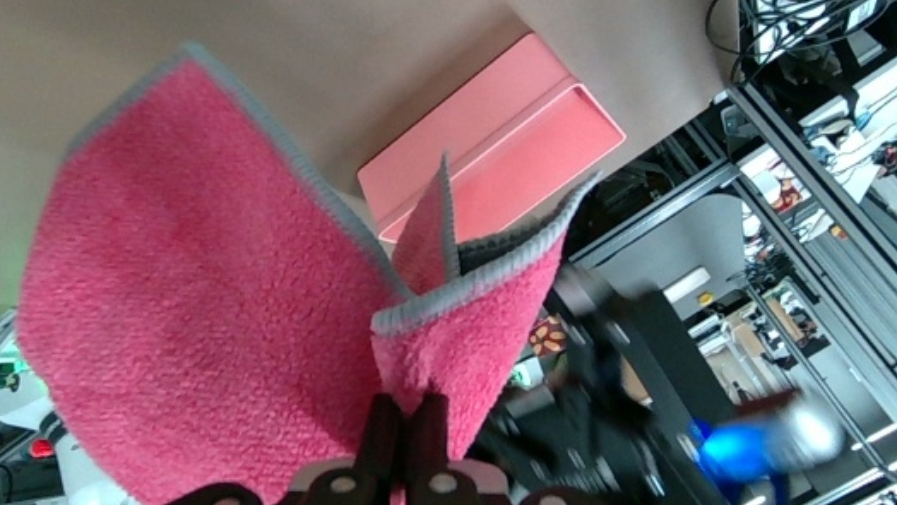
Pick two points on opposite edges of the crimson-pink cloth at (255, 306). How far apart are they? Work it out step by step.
Real span ≈ 13.1 cm
Edge pixels: (37, 227), (496, 393)
Span in the image = √((496 - 37)² + (393 - 227)²) = 488 px
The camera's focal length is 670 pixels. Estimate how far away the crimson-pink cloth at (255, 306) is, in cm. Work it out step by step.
Depth = focal length · real span / span in the image = 670 · 13.1 / 488 = 18.0 cm
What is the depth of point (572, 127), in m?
0.857
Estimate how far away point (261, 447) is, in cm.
16.4
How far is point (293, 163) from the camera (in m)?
0.185
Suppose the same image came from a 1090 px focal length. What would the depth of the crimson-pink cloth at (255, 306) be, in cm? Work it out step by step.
Depth = focal length · real span / span in the image = 1090 · 13.1 / 488 = 29.3 cm
